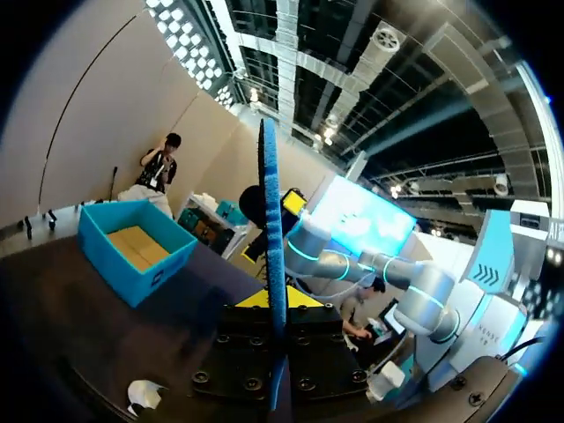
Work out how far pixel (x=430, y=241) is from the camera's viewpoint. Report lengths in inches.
Roughly 108.6 in from the viewpoint.
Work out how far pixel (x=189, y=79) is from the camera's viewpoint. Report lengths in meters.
The depth is 1.538 m.
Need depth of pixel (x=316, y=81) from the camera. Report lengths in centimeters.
Pixel (x=316, y=81) sits about 382.1 cm away.
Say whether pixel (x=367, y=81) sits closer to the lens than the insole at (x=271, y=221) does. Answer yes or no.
no
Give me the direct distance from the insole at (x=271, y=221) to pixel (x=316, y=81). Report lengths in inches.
About 204.3 in, straight-line.
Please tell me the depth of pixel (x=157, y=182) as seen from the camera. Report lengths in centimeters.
That's 174.1 cm.
